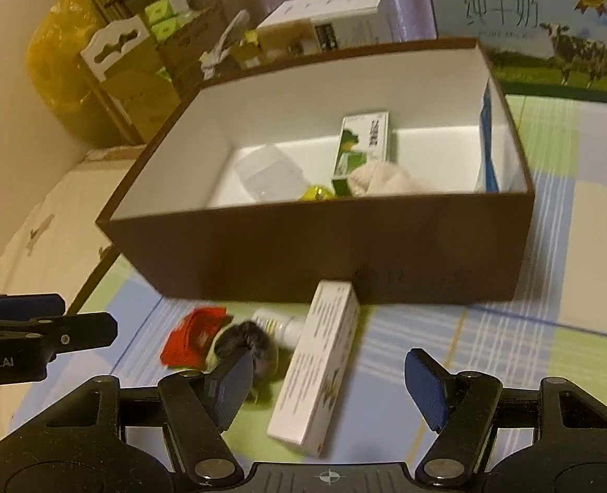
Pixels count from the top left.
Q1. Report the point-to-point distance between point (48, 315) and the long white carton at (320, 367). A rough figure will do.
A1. 19 cm

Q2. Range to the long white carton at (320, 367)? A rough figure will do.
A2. 25 cm

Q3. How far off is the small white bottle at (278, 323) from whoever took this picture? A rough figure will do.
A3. 30 cm

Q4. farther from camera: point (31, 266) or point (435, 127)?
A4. point (31, 266)

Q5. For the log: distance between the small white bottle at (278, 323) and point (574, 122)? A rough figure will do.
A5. 42 cm

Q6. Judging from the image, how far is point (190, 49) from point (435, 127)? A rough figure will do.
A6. 99 cm

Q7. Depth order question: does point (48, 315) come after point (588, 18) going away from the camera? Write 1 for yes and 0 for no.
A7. 0

